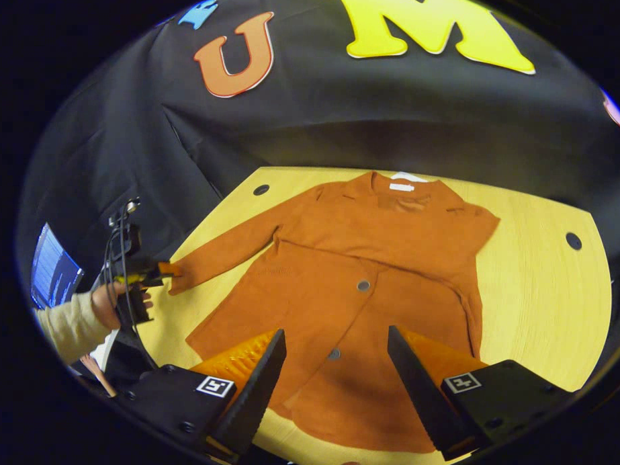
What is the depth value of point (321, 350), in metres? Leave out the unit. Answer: 0.261
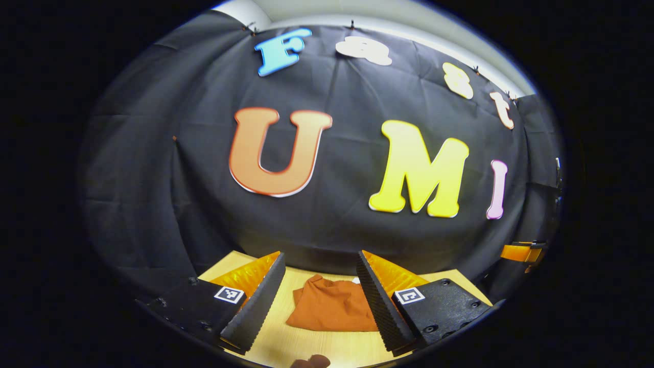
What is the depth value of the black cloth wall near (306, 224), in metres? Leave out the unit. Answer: 0.405
